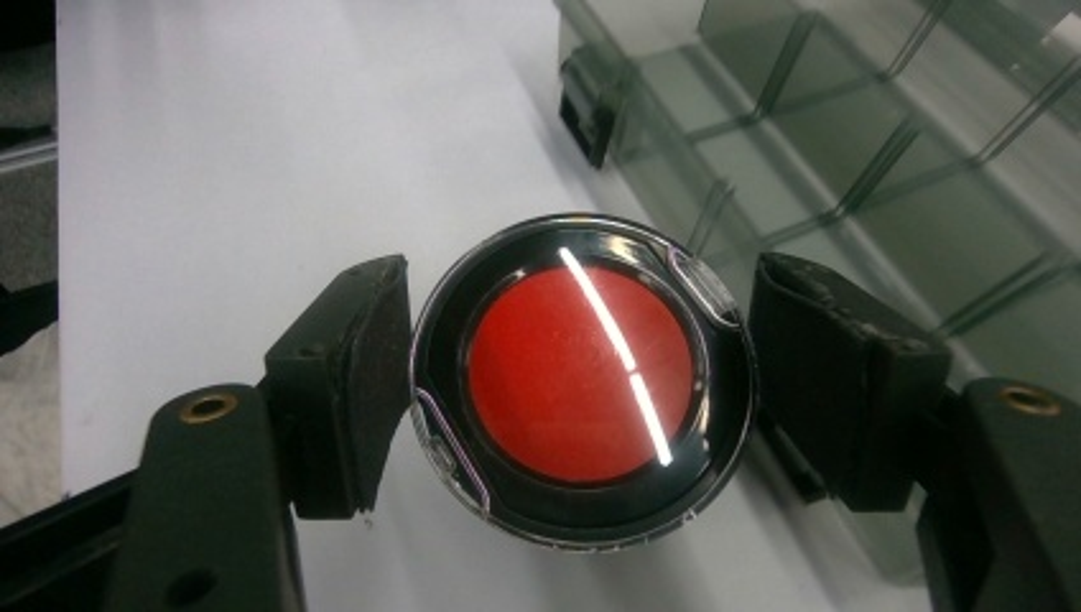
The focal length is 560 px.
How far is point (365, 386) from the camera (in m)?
0.077
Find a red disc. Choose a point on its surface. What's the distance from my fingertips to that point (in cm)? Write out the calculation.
Where the fingertips would meet: pixel (583, 338), depth ≈ 11.2 cm
Red disc: pixel (580, 350), depth ≈ 8.9 cm
Ahead = object depth - fingertip depth = 8.9 - 11.2 = -2.3 cm
Right of the fingertips ≈ -0.2 cm
Down from the fingertips ≈ 0.1 cm
Straight-line distance = √(ahead² + right² + down²) = √((-2.3)² + (-0.2)² + 0.1²) = 2.3 cm
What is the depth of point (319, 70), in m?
0.212
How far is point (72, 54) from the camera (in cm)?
21.3
